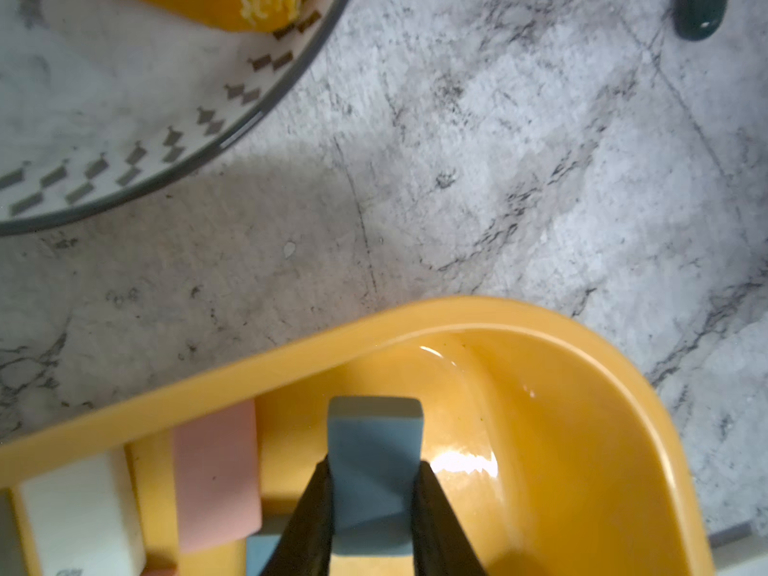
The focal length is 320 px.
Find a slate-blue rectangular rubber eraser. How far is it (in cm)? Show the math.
Position in the image: (375, 425)
Edge pixels: (331, 476), (415, 476)
Size in the image = 415 - 331 = 84 px
Real size ~ 2.1 cm
Distance = focal length * real size / size in the image = 320 * 2.1 / 84 = 8.0 cm
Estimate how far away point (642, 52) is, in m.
0.122
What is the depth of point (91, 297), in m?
0.104
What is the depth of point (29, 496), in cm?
9.2
